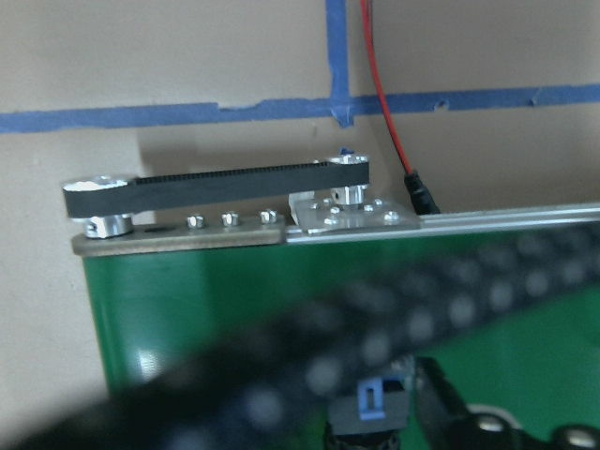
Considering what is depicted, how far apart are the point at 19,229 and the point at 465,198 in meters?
0.239

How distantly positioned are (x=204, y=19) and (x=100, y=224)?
0.113m

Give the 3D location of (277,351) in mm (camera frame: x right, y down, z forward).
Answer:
(-8, 39, 135)

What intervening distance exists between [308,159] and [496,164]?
0.103m

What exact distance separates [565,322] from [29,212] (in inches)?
10.26

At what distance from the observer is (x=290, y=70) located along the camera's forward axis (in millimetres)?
217

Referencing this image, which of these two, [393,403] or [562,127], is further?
[562,127]

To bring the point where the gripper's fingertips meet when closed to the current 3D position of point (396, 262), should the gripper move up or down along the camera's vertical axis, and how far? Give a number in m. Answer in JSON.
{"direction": "up", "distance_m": 0.043}

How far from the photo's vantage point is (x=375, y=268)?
6.63 inches

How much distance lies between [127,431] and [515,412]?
168mm

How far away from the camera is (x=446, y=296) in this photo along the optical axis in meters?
0.164

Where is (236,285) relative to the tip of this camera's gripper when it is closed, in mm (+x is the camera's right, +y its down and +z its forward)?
(-38, -35, 6)

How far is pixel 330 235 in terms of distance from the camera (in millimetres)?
167

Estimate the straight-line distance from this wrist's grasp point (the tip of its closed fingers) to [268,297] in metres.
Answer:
0.040

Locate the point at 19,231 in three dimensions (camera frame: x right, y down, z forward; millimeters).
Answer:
(-148, 2, 226)

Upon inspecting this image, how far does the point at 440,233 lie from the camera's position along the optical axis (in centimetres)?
16.8

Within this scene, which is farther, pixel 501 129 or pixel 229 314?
pixel 501 129

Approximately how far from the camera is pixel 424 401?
0.159 m

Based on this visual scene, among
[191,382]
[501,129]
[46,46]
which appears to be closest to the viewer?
[191,382]

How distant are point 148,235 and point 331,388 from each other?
8.6 cm

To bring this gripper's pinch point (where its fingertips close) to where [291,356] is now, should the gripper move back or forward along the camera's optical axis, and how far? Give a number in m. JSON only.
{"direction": "back", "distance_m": 0.028}

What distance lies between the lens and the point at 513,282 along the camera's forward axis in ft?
0.567

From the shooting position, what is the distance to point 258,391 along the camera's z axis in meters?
0.125

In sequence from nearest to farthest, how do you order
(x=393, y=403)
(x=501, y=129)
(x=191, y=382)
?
(x=191, y=382) → (x=393, y=403) → (x=501, y=129)

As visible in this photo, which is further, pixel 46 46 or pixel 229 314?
pixel 46 46

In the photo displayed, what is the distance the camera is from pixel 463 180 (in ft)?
0.780

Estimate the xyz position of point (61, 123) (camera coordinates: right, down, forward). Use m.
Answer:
(-0.119, -0.051, 0.214)
